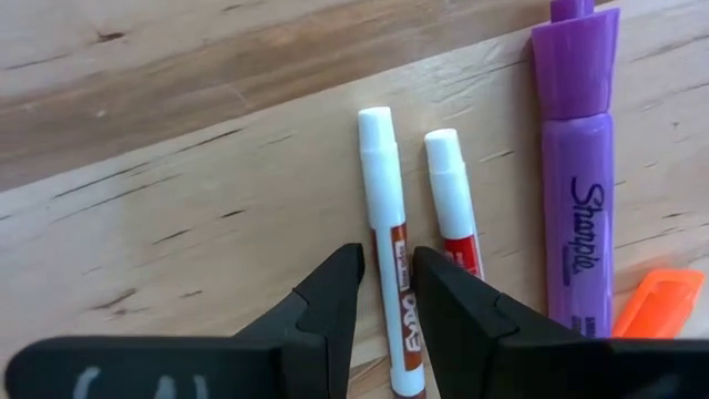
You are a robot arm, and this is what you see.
Am I to the right of the purple highlighter at (574, 42), meaning I should slide left? Reply YES or NO.
Answer:
NO.
Am I to the right of the red marker at (447, 165), meaning I should slide left? Reply YES or NO.
Answer:
NO.
In camera terms, does the TCP go up or down to point at the purple highlighter at (574, 42)?
Answer:
Up.
